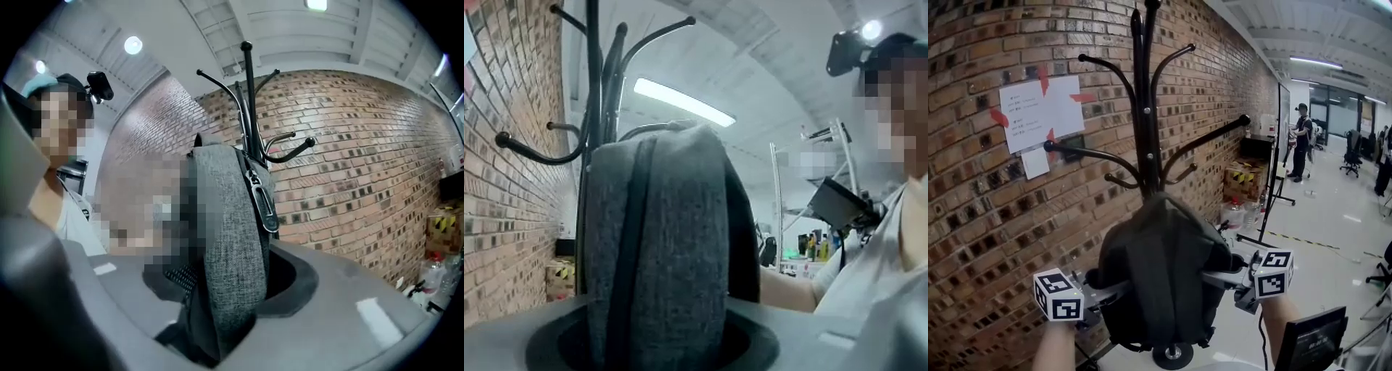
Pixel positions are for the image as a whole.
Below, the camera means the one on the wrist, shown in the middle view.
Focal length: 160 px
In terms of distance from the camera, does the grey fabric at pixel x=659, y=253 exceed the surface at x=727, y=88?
no
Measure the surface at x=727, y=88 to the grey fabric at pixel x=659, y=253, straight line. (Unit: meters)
~2.301 meters
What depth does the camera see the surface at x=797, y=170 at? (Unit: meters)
~1.326 meters
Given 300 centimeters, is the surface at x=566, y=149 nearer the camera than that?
yes
